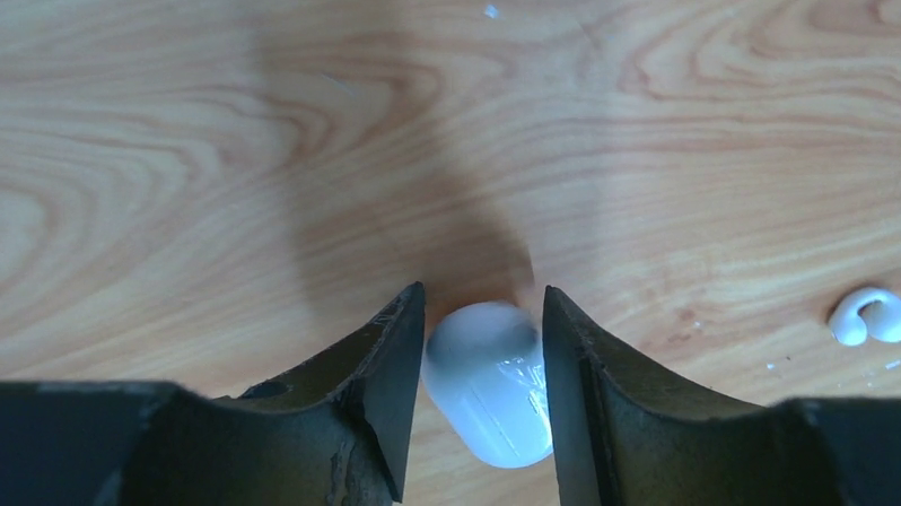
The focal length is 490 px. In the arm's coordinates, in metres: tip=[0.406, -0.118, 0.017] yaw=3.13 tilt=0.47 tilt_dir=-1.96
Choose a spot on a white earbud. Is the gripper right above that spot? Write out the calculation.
White earbud: at (872, 313)
Spot straight below the gripper: (482, 296)
Error right in the image ~ 0.159 m
Error up in the image ~ -0.027 m
Image right, in the arm's axes = (cos(yaw), sin(yaw)) = (cos(3.13), sin(3.13)) = (-1.000, 0.012)
Image up, in the arm's axes = (-sin(yaw), cos(yaw)) = (-0.012, -1.000)
Move = error right * image right + error up * image up = 0.159 * (-1.000, 0.012) + (-0.027) * (-0.012, -1.000) = (-0.159, 0.029) m
New position = tip + move = (0.406, -0.118) + (-0.159, 0.029) = (0.247, -0.089) m
Distance to move = sqrt((-0.159)**2 + 0.029**2) = 0.162 m
Lined up (within 0.02 m)? 0.162 >= 0.02, so no
